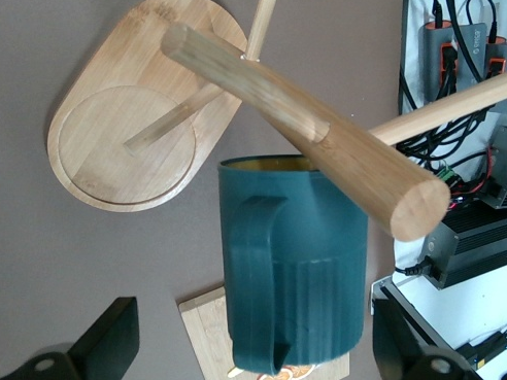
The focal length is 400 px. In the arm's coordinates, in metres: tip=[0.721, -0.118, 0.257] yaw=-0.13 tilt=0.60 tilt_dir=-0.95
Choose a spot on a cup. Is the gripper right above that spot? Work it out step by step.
Cup: at (294, 233)
Going straight down, the gripper lands at: (250, 313)
Offset right in the picture: about 0.026 m
Offset up in the picture: about 0.026 m
Picture right, in the arm's axes = (cos(yaw), sin(yaw)) = (cos(-0.13), sin(-0.13)) = (0.992, -0.130)
Picture up, in the arm's axes = (-sin(yaw), cos(yaw)) = (0.130, 0.992)
Move = offset right * picture right + offset up * picture up = 0.026 * (0.992, -0.130) + 0.026 * (0.130, 0.992) = (0.029, 0.022) m
Goal = tip + move = (0.721, -0.118) + (0.029, 0.022) = (0.750, -0.096) m
Length of the move = sqrt(0.029^2 + 0.022^2) = 0.036 m
Lined up (within 0.02 m)? 0.036 >= 0.02, so no
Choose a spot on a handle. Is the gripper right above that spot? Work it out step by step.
Handle: at (250, 282)
Going straight down, the gripper lands at: (250, 313)
Offset right in the picture: about 0.002 m
Offset up in the picture: about 0.012 m
Picture right, in the arm's axes = (cos(yaw), sin(yaw)) = (cos(-0.13), sin(-0.13)) = (0.992, -0.130)
Picture up, in the arm's axes = (-sin(yaw), cos(yaw)) = (0.130, 0.992)
Move = offset right * picture right + offset up * picture up = 0.002 * (0.992, -0.130) + 0.012 * (0.130, 0.992) = (0.004, 0.012) m
Goal = tip + move = (0.721, -0.118) + (0.004, 0.012) = (0.725, -0.106) m
Length of the move = sqrt(0.004^2 + 0.012^2) = 0.013 m
Lined up (within 0.02 m)? 0.013 < 0.02, so yes
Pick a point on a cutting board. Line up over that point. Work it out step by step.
Cutting board: at (129, 83)
Going straight down, the gripper lands at: (250, 313)
Offset right in the picture: about -0.013 m
Offset up in the picture: about 0.035 m
Picture right, in the arm's axes = (cos(yaw), sin(yaw)) = (cos(-0.13), sin(-0.13)) = (0.992, -0.130)
Picture up, in the arm's axes = (-sin(yaw), cos(yaw)) = (0.130, 0.992)
Move = offset right * picture right + offset up * picture up = -0.013 * (0.992, -0.130) + 0.035 * (0.130, 0.992) = (-0.008, 0.036) m
Goal = tip + move = (0.721, -0.118) + (-0.008, 0.036) = (0.713, -0.082) m
Length of the move = sqrt((-0.008)^2 + 0.036^2) = 0.037 m
Already lined up (within 0.02 m)? 0.037 >= 0.02, so no
